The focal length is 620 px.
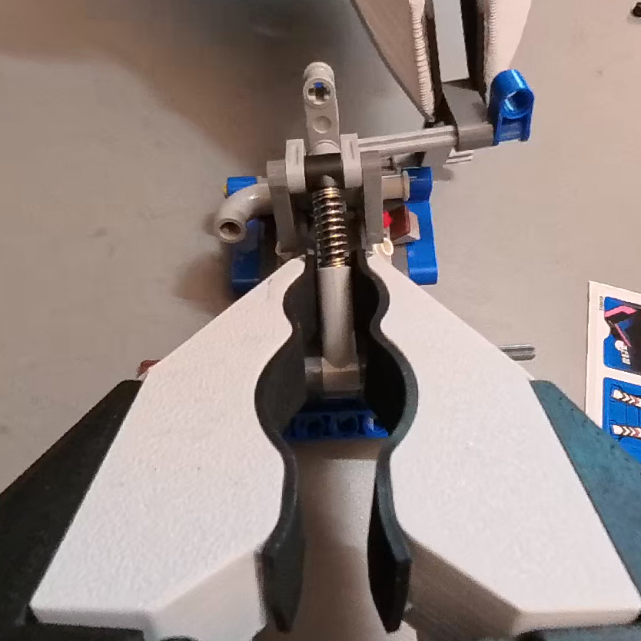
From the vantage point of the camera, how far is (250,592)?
0.071 metres

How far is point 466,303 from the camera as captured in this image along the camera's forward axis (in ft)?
0.613

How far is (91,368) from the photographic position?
0.165 metres

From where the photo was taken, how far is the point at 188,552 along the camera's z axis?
0.229ft

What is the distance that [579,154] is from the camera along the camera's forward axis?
21.5 cm

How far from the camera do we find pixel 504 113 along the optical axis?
0.132 m

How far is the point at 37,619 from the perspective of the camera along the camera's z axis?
0.064m
